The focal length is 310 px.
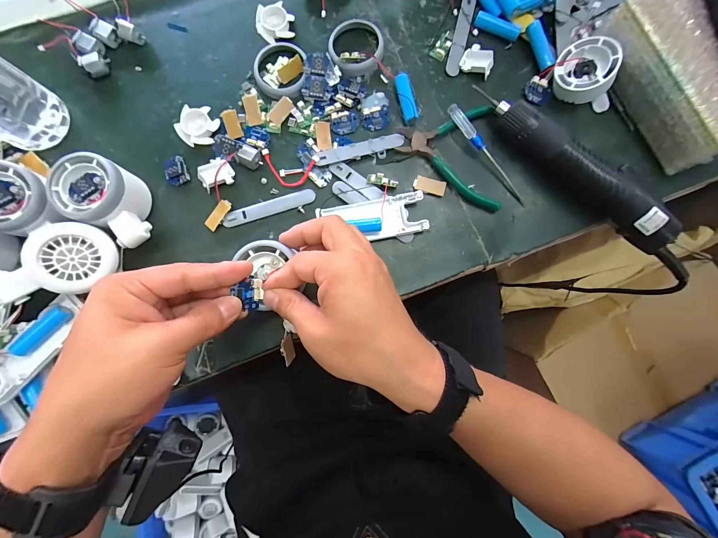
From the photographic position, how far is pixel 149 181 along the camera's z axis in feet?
1.034

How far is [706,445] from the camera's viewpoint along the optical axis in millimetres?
515

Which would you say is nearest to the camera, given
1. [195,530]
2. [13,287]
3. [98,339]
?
[98,339]

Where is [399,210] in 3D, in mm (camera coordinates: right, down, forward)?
(40, -58, 309)

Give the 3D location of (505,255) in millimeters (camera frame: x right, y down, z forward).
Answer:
(148, -13, 314)

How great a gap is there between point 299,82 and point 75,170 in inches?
8.64

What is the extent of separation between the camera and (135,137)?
0.320m

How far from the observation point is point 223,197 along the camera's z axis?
0.312 meters

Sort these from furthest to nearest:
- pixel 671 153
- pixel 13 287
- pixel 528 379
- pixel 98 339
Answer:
pixel 528 379, pixel 671 153, pixel 13 287, pixel 98 339

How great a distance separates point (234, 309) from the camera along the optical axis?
0.771 feet

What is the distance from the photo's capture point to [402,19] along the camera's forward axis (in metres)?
0.339

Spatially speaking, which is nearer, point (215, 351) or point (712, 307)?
point (215, 351)

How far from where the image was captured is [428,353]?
0.219 metres

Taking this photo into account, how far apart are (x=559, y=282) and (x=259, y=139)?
631 millimetres

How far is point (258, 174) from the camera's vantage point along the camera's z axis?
0.318 m

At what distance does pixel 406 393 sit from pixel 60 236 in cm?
28.9

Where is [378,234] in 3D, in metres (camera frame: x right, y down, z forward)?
(0.020, -0.035, 0.307)

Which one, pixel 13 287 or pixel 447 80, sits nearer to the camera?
pixel 13 287

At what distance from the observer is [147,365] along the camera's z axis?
0.186 meters

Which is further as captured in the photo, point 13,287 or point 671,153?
point 671,153

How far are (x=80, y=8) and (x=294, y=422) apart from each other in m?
0.547

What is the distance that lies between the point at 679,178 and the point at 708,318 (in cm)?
61.5

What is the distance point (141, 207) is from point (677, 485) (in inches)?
34.51
